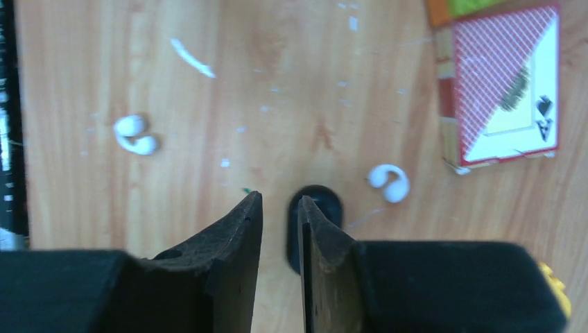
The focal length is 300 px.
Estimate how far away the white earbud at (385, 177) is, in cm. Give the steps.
Physical size ~ 2.8 cm
Opposite edges: (375, 167), (405, 196)
Size in the image = sqrt((405 - 375)**2 + (196 - 167)**2) = 42 px
Distance = focal length * physical size / size in the image = 300 * 2.8 / 42 = 20.0 cm
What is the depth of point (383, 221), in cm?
22.0
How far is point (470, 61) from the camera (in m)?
0.18
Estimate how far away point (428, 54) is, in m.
0.20
